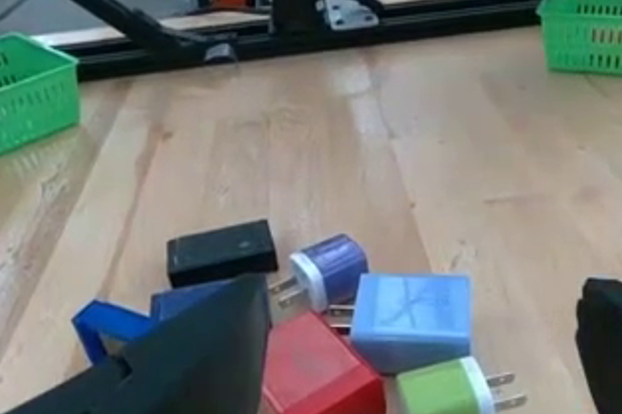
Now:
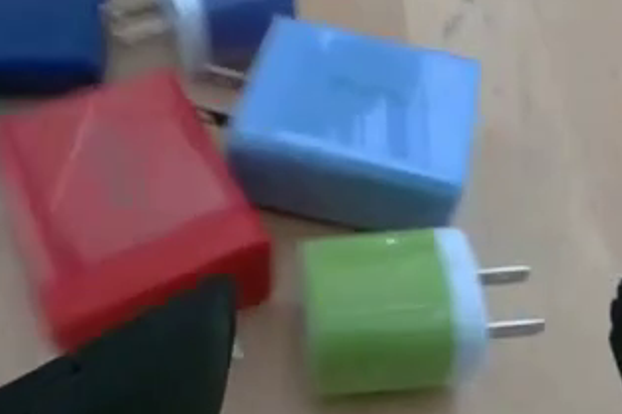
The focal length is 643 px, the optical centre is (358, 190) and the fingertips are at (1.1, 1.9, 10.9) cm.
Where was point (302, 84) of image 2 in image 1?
[382, 304]
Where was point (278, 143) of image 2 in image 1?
[374, 336]
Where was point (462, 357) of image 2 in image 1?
out of view
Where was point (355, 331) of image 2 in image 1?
out of view
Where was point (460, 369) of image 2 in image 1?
out of view
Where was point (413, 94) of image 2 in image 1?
[438, 298]
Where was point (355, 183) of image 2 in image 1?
[417, 346]
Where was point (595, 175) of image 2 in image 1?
[549, 324]
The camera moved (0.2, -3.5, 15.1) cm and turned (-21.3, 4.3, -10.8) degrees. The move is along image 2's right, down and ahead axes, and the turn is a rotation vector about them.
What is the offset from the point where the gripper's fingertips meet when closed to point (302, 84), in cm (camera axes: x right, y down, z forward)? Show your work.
In image 1: (382, 304)
Lens distortion: small
With the camera's turn undone = (382, 304) rotated by (21.3, -4.3, 10.8) degrees = (334, 61)
Shift in x = 334 - 302 = 32 px
Pixels from centre = 334 - 358 = -24 px
Depth = (focal length · move right - pixels from centre · move ahead) / shift = (643 · 0.2 - (-24) · 15.1) / 32 = (128.6 - (-362.4)) / 32 = 491 / 32 = 15.3 cm
Right of the camera = (x - centre x) · depth / focal length = (302 - 358) · 15.3 / 643 = -1.3 cm
Down from the camera = (y - centre y) · depth / focal length = (84 - 190) · 15.3 / 643 = -2.5 cm
Offset = (right, down, depth) - fingertips = (-1.3, -2.5, 15.3) - (1.1, 1.9, 10.9) = (-2.4, -4.4, 4.4) cm
If I closed now, would that point be between the fingertips? no
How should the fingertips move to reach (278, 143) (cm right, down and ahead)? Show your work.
In image 1: (374, 336)
Lens distortion: small
With the camera's turn undone = (374, 336) rotated by (21.3, -4.3, 10.8) degrees = (321, 91)
Shift in y = 91 - 143 = -52 px
Pixels from centre = 91 - 190 = -99 px
Depth = (focal length · move down - pixels from centre · move ahead) / shift = (643 · (-3.5) - (-99) · 15.1) / (-52) = (-2250.5 - (-1494.9)) / (-52) = -755.6 / (-52) = 14.5 cm
Right of the camera = (x - centre x) · depth / focal length = (278 - 358) · 14.5 / 643 = -1.8 cm
Down from the camera = (y - centre y) · depth / focal length = (143 - 190) · 14.5 / 643 = -1.1 cm
Offset = (right, down, depth) - fingertips = (-1.8, -1.1, 14.5) - (1.1, 1.9, 10.9) = (-2.9, -3.0, 3.6) cm
If I closed now, would that point be between the fingertips? no
